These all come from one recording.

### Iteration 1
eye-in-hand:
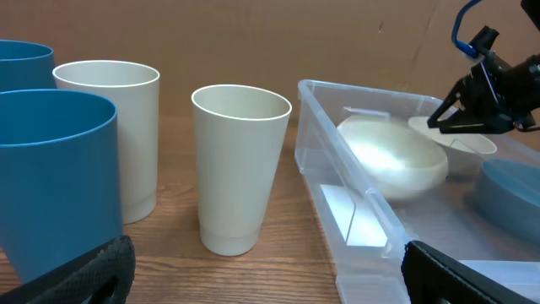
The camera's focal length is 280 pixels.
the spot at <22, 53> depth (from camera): 0.330 m.

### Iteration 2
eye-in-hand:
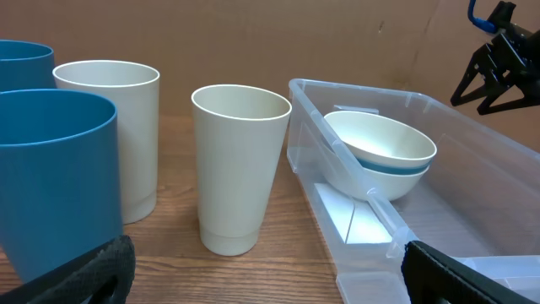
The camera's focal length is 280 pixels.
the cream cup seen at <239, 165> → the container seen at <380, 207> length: 0.116 m.

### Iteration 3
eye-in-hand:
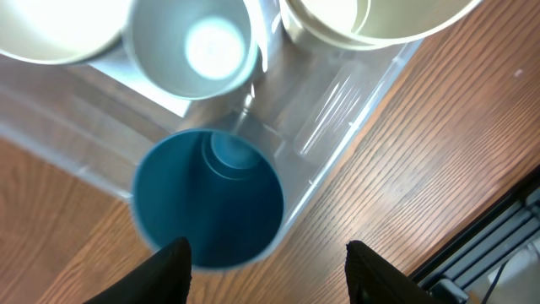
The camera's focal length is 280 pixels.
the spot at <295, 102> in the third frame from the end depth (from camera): 0.612 m.
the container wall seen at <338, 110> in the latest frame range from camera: 0.321 m.

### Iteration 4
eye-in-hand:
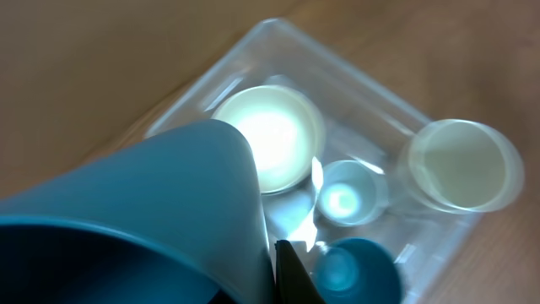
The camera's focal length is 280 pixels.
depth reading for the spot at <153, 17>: 0.402 m.
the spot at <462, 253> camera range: 0.427 m.
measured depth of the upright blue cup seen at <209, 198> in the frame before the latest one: 0.255 m.
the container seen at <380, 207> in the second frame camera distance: 0.198 m.
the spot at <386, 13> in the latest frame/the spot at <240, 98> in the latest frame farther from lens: The spot at <386, 13> in the latest frame.
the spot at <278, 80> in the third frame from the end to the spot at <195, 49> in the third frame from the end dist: 0.178 m.
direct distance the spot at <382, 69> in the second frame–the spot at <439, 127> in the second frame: 0.179 m.
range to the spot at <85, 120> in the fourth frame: 0.466 m.
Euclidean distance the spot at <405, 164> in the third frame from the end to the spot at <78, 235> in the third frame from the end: 0.355 m.
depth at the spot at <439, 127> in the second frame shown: 0.490 m.
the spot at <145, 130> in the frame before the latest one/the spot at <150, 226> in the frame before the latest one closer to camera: The spot at <150, 226> in the frame before the latest one.
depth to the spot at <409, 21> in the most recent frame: 0.556 m.
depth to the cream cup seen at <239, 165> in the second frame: 0.232 m.
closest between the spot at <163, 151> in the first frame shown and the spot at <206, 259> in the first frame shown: The spot at <206, 259> in the first frame shown.
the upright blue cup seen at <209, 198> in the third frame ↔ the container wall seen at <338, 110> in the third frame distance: 0.177 m.
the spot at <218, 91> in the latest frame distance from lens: 0.442 m.
